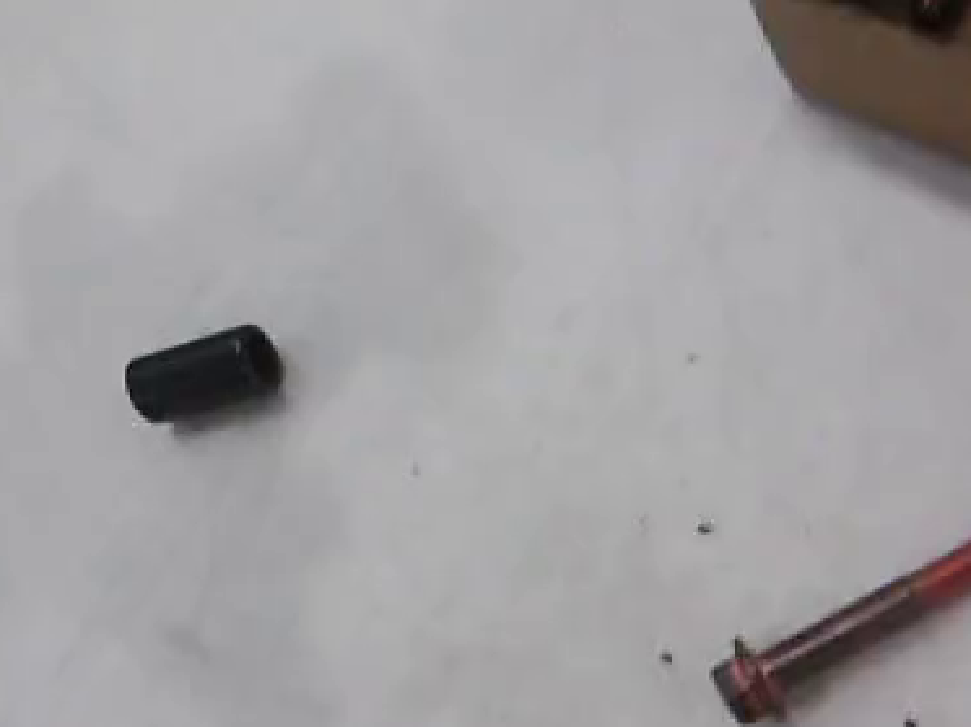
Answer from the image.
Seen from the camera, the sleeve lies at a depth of 12.4 inches.
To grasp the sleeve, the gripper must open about 0.7 inches.
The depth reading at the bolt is 10.4 inches.
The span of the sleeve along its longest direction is 1.5 inches.
